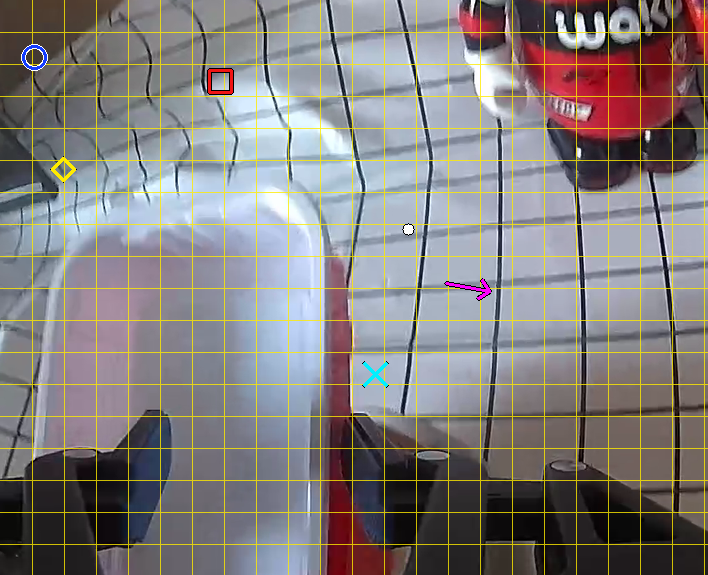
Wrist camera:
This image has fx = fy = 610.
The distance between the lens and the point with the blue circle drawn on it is 44.0 cm.
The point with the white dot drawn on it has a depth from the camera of 39.3 cm.
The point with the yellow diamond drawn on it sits 51.4 cm from the camera.
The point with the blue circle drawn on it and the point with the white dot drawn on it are 33.3 cm apart.
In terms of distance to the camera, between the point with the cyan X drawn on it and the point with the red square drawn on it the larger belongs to the point with the red square drawn on it.
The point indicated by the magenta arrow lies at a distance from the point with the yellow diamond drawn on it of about 39.1 cm.
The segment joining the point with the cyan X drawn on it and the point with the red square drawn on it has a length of 22.5 cm.
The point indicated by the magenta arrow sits 34.7 cm from the camera.
